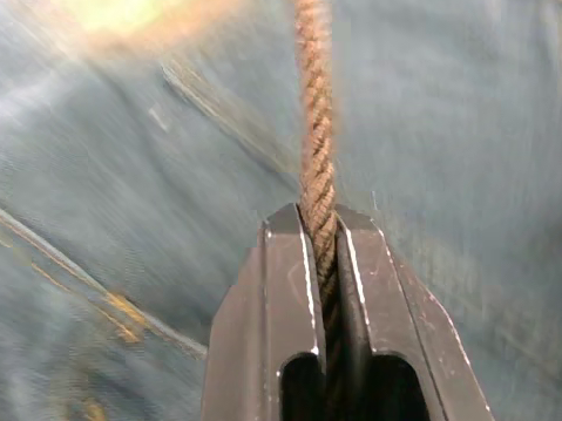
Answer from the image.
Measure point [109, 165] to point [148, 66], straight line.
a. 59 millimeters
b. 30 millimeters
a

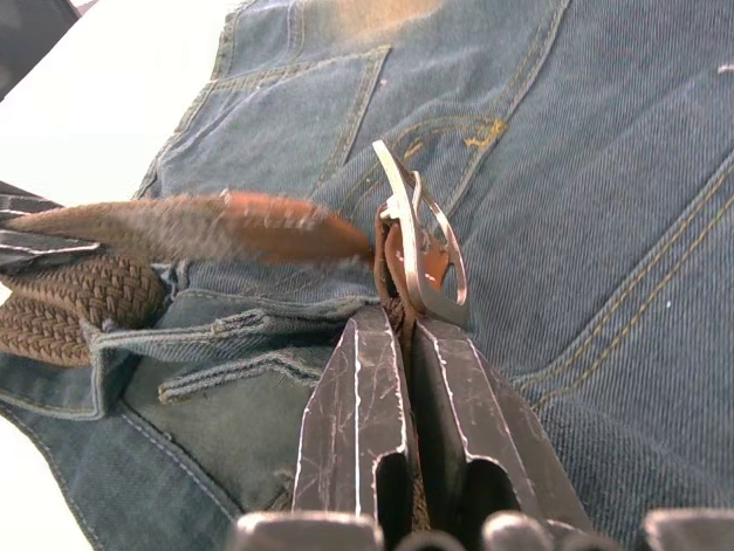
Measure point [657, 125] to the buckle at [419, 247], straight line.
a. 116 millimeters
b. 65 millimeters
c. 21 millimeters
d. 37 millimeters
a

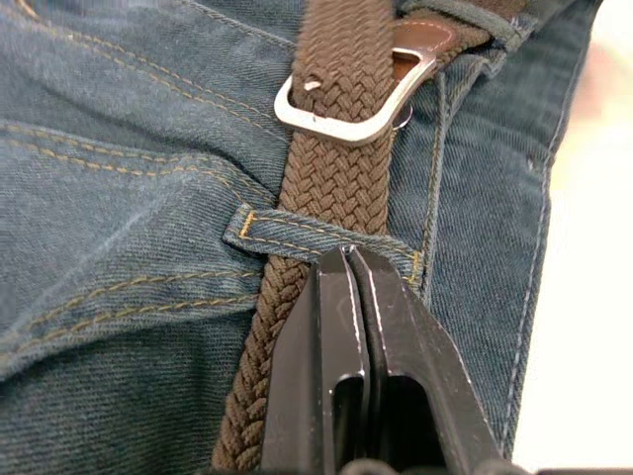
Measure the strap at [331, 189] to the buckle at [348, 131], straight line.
17 millimeters

